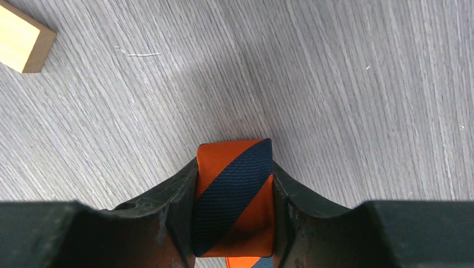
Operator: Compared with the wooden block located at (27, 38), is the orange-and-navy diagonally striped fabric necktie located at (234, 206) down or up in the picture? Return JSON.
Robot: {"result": "down"}
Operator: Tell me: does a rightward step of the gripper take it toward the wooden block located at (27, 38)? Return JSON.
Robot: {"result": false}
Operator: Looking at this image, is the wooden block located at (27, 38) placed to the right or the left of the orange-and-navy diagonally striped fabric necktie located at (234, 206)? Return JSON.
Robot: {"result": "left"}
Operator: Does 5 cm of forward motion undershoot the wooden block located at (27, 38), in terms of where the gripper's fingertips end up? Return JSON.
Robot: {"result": false}
